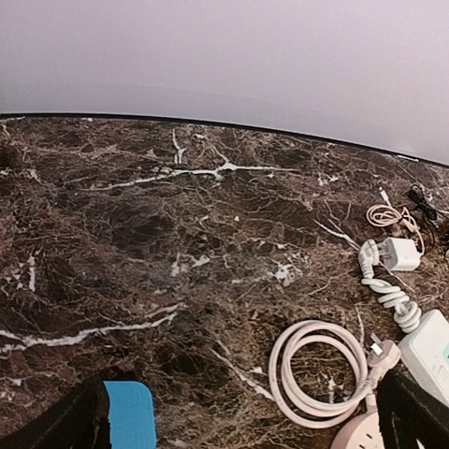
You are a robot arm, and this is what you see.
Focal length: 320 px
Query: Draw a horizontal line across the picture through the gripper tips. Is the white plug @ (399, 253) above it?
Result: Yes.
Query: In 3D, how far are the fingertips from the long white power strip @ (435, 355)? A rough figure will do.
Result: The long white power strip @ (435, 355) is 31 cm away.
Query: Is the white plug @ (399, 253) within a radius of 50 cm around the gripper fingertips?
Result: Yes
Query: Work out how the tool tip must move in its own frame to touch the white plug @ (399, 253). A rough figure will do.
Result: The hand-frame displacement from the fingertips to the white plug @ (399, 253) is 20 cm right, 10 cm down and 27 cm forward.
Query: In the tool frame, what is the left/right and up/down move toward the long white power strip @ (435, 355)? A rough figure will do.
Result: In the gripper's frame, pointing the fingers straight at the long white power strip @ (435, 355) calls for a shift of 22 cm right and 17 cm down.
